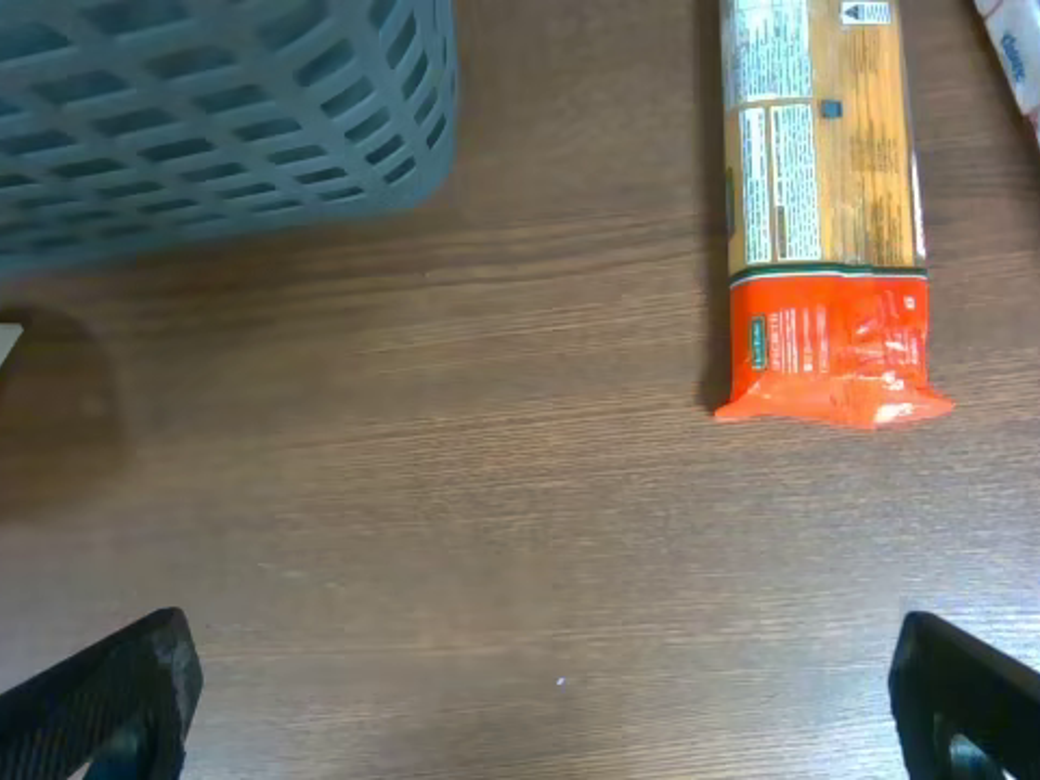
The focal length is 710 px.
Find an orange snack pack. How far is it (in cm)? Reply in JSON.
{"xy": [828, 278], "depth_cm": 30.6}
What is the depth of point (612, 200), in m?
0.36
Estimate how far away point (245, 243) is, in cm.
38.3
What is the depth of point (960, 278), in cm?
33.2
